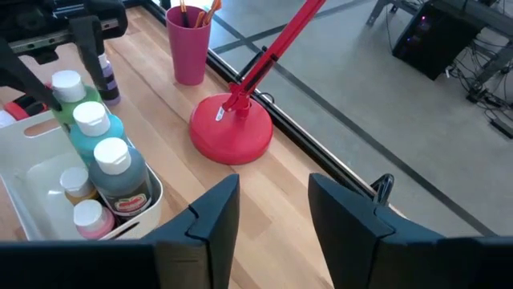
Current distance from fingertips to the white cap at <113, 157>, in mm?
177 millimeters
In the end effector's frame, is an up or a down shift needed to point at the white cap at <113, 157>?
down
